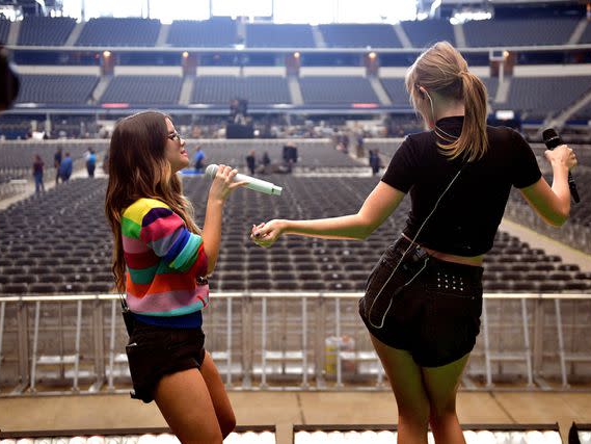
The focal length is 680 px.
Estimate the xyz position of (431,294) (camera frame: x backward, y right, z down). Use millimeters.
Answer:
(-2132, 428, 229)

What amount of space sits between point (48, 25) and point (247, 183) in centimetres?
5718

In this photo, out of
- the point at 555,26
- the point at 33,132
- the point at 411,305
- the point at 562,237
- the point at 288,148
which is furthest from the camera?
the point at 555,26

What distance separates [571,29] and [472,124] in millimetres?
57666

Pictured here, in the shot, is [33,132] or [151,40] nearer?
[33,132]

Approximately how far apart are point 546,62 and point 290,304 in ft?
173

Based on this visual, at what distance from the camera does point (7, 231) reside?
12.3 m

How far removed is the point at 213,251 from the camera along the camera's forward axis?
217cm

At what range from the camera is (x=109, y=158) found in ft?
7.34

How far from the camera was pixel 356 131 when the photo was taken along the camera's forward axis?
43111 millimetres

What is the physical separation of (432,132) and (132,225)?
0.99 metres

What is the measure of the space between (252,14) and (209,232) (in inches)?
2504

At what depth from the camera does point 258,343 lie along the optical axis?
21.5 ft

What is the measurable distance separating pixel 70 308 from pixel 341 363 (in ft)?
8.51

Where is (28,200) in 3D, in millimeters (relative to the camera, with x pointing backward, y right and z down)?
(-17997, -7140, -583)

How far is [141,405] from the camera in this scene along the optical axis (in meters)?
5.74

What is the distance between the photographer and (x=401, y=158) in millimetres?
2080

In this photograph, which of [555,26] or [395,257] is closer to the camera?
[395,257]

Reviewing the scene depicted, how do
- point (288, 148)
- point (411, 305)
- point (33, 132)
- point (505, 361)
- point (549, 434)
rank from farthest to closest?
point (33, 132)
point (288, 148)
point (505, 361)
point (549, 434)
point (411, 305)

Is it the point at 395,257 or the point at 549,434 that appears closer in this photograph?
the point at 395,257

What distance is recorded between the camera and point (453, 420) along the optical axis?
232 centimetres

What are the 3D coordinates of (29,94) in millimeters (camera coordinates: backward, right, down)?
(-48718, -19252, -9249)

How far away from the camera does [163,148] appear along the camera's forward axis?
2255 millimetres
